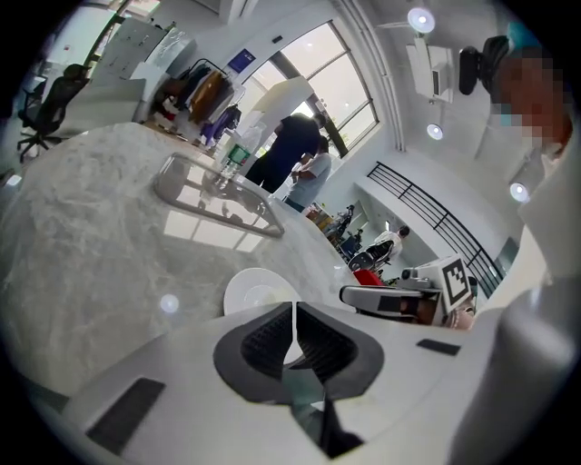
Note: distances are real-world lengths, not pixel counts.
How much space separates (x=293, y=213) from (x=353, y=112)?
177.89 inches

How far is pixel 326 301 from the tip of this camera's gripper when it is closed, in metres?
0.273

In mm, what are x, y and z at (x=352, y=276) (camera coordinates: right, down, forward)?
(352, 256, 742)

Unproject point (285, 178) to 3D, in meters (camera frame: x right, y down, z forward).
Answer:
(-0.077, -0.599, 1.438)

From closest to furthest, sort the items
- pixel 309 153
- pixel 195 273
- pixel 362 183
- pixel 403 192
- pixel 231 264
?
pixel 195 273 < pixel 231 264 < pixel 309 153 < pixel 403 192 < pixel 362 183

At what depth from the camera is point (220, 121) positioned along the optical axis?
1.778m

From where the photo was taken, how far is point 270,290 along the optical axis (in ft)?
0.728

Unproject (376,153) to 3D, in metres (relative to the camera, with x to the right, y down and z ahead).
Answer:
(3.058, -2.893, 4.125)

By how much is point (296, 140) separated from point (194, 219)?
1.305 metres

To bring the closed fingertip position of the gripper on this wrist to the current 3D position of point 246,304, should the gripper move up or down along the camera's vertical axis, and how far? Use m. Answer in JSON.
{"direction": "down", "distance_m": 0.045}

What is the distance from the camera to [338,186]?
14.680 feet

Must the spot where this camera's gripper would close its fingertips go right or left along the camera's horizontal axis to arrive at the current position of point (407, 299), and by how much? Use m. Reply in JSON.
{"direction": "right", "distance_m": 0.140}

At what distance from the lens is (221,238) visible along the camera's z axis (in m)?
0.235

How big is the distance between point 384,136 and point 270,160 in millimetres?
5043

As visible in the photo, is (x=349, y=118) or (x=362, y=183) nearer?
(x=349, y=118)

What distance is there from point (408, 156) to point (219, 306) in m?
6.335

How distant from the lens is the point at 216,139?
202.2cm

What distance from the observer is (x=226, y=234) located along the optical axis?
0.829 ft

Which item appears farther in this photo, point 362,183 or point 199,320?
point 362,183

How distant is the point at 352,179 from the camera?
451.0 centimetres

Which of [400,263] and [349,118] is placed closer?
[349,118]

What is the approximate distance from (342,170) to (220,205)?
4638mm

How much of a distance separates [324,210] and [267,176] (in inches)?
146.29

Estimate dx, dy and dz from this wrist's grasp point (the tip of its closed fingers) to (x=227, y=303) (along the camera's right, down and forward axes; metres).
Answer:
(-0.087, 0.033, 0.036)

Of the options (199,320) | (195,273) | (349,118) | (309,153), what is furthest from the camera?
(349,118)

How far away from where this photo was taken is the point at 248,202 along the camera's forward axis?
43.3 centimetres

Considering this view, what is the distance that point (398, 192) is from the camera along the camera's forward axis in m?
3.817
